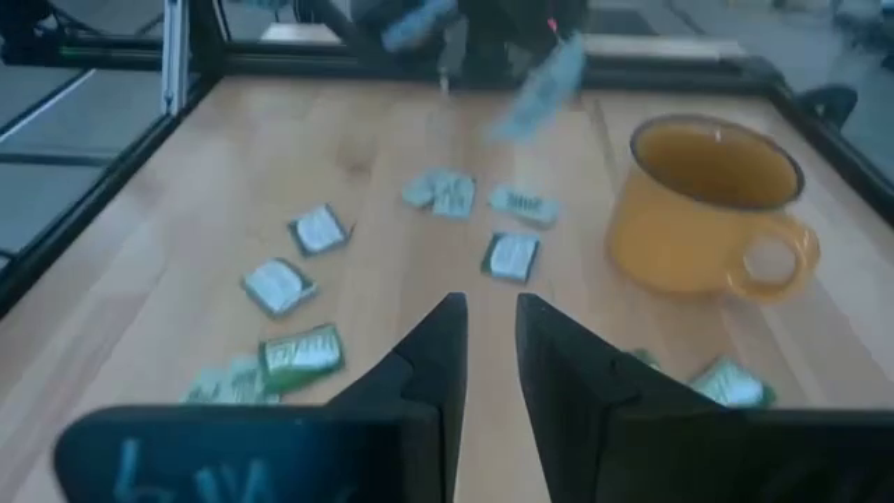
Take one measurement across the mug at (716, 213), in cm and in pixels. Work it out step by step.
Actual size: about 13.0 cm
Edges: (709, 293), (726, 122)
Apparent size = sqrt((726 - 709)^2 + (293 - 122)^2) = 172 px
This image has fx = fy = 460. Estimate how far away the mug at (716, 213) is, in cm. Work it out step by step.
Depth = focal length * actual size / apparent size = 460 * 13.0 / 172 = 34.8 cm
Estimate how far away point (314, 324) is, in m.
0.318
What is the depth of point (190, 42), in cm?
54.6
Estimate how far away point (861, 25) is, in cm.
335.2
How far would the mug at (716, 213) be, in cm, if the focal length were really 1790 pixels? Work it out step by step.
Depth = focal length * actual size / apparent size = 1790 * 13.0 / 172 = 135.3 cm
